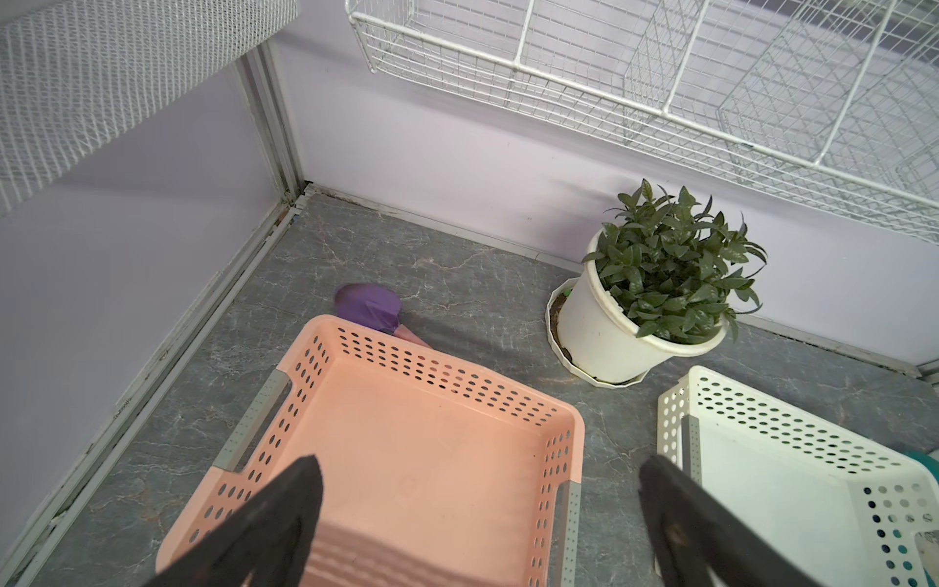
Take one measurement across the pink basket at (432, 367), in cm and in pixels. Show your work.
Physical size ≈ 30.8 cm
Edges: (226, 441), (581, 478)
Size in pixels = √((581 − 226)² + (478 − 441)²) = 357 px
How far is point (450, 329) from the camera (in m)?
0.46
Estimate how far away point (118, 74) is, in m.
0.15
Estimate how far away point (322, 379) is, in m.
0.38
